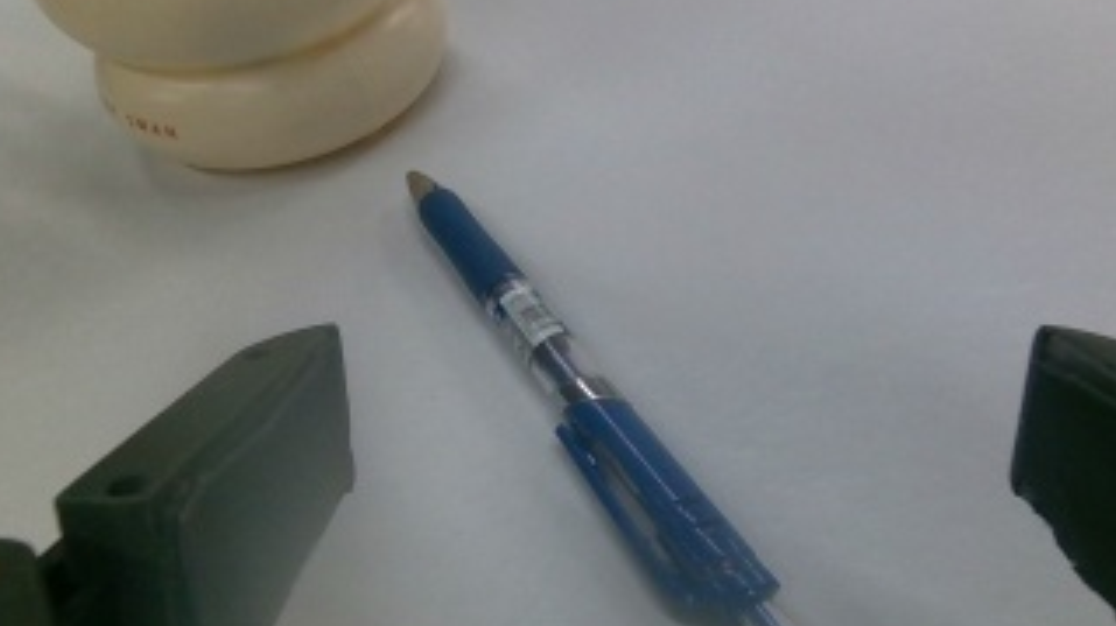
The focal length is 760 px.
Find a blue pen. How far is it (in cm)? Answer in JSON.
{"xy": [606, 421], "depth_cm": 14.0}
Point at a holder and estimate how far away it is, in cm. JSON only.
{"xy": [239, 36], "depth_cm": 18.4}
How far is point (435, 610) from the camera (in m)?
0.130
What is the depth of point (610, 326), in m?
0.170
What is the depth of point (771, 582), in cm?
12.0
